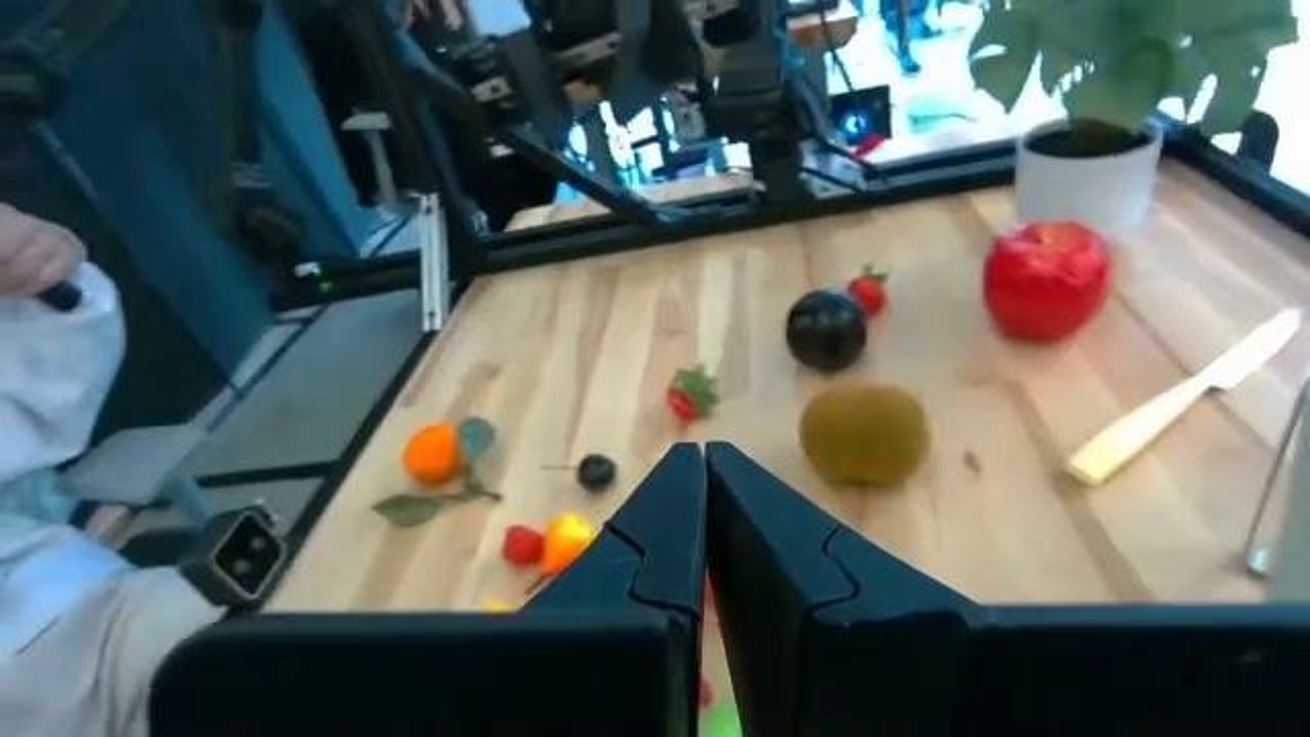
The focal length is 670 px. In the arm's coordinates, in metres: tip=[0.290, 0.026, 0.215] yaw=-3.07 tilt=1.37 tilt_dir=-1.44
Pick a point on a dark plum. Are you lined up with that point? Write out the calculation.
Dark plum: pixel (823, 326)
Where the gripper would land if it went straight down: below the image
Error right in the image ≈ 0.064 m
Error up in the image ≈ 0.326 m
Image right, in the arm's axes = (cos(yaw), sin(yaw)) = (cos(-3.07), sin(-3.07)) = (-0.997, -0.072)
Image up, in the arm's axes = (-sin(yaw), cos(yaw)) = (0.072, -0.997)
Move = error right × image right + error up × image up = 0.064 × (-0.997, -0.072) + 0.326 × (0.072, -0.997) = (-0.040, -0.330) m
Target = tip + move = (0.290, 0.026) + (-0.040, -0.330) = (0.250, -0.304) m
Length of the move = √((-0.040)² + (-0.330)²) = 0.332 m
Lined up (within 0.02 m)? 0.332 ≥ 0.02, so no
